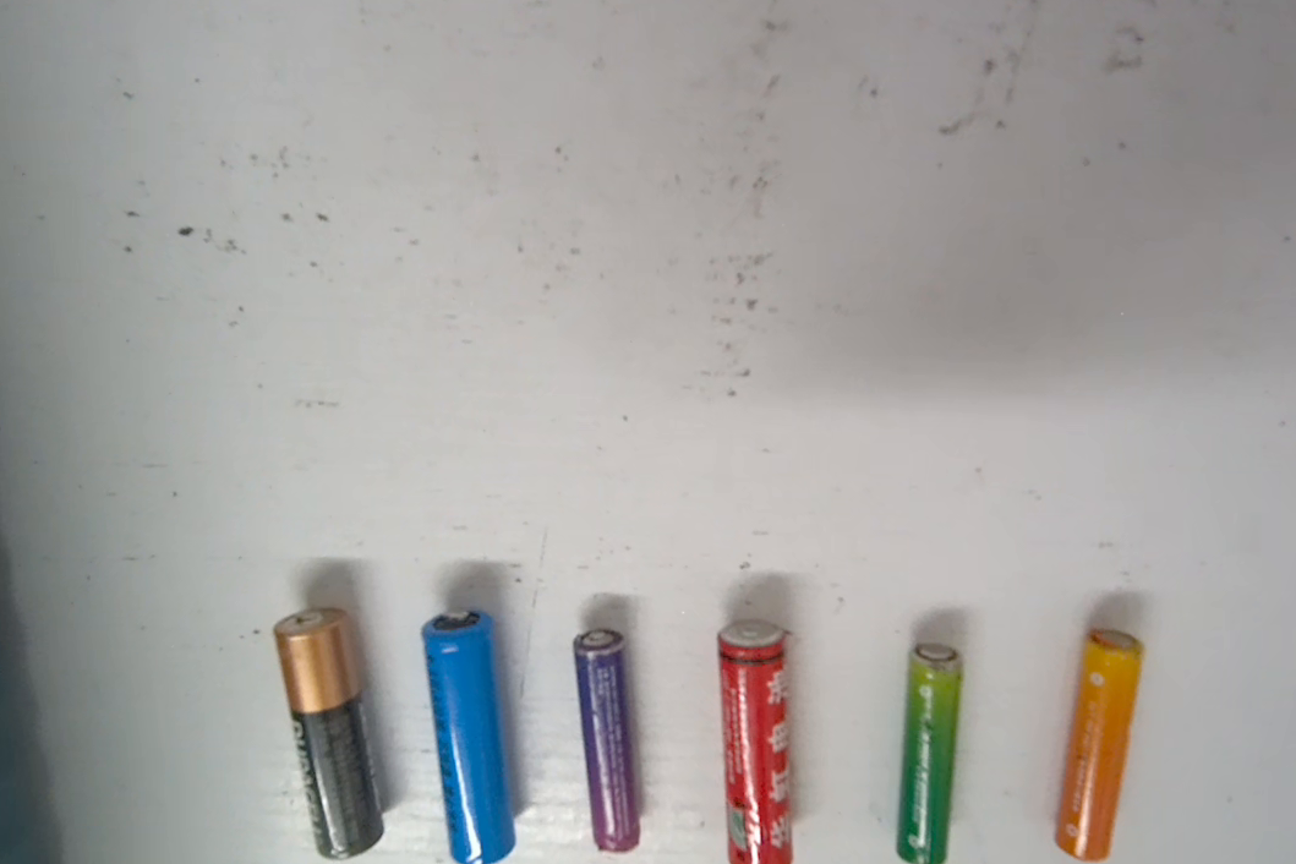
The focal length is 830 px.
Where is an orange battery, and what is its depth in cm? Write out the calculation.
Pixel: (1113, 651)
Endpoints: (1081, 860), (1116, 631)
Size in the image = sqrt((1116 - 1081)^2 + (860 - 631)^2) = 232 px
Real size: about 4.5 cm
Distance from the camera = focal length * real size / size in the image = 830 * 4.5 / 232 = 16.1 cm
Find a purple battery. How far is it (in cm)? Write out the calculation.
Pixel: (599, 646)
Endpoints: (598, 629), (615, 852)
Size in the image = sqrt((615 - 598)^2 + (852 - 629)^2) = 224 px
Real size: about 4.5 cm
Distance from the camera = focal length * real size / size in the image = 830 * 4.5 / 224 = 16.7 cm
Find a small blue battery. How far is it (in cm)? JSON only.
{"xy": [459, 636], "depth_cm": 15.8}
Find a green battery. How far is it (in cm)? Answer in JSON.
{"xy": [933, 682], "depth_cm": 15.8}
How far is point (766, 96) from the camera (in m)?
0.14
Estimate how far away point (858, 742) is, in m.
0.17
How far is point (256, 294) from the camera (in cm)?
15.5
